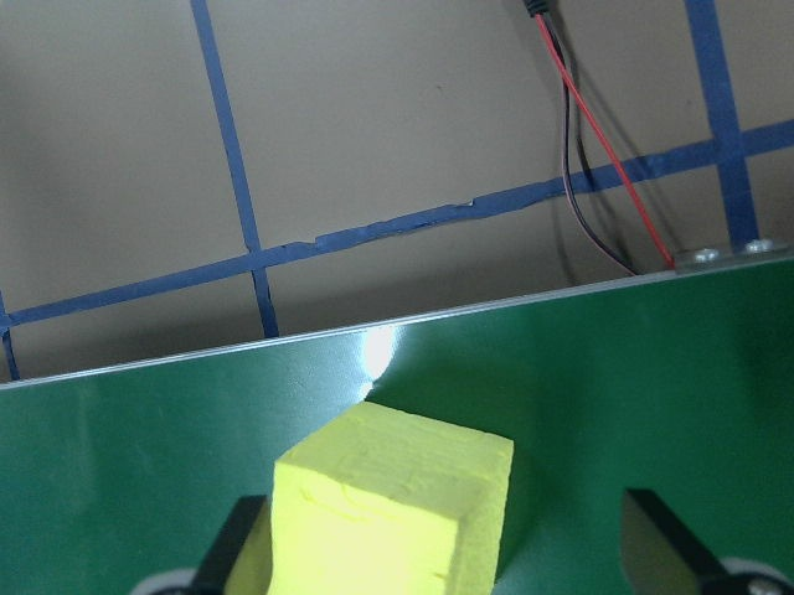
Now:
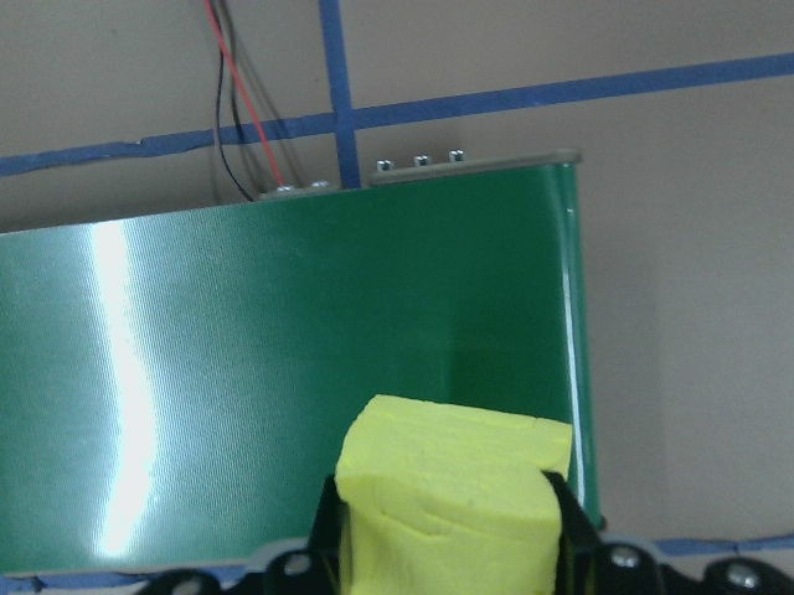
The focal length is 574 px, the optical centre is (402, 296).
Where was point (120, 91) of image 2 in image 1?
[449, 150]
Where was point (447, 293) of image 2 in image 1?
out of view
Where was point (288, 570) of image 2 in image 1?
on the gripper
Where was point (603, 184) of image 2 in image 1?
out of view
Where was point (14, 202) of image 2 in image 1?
[345, 277]
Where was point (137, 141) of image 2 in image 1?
[468, 203]
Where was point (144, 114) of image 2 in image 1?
[475, 172]
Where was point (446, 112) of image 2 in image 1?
out of view
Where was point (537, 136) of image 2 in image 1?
out of view
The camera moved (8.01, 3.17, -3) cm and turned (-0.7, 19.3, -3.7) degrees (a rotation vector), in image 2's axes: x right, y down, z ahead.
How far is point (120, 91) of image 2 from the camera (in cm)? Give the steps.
Same point in image 1: (449, 150)
Lens distortion: small
Corrected for the turn = (449, 150) rotated by (0.7, -19.3, 3.7) degrees = (262, 135)
Parallax in x = 262 - 120 = 142 px
Pixels from centre = 262 - 402 = -140 px
Depth = (focal length * move right - pixels from centre * move ahead) / parallax = (574 * 8.01 - (-140) * (-3)) / 142 = (4597.74 - 420) / 142 = 4177.74 / 142 = 29.4 cm
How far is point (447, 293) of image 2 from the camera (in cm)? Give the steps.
Same point in image 1: out of view, so can't triangulate
Estimated depth ~ 22.2 cm
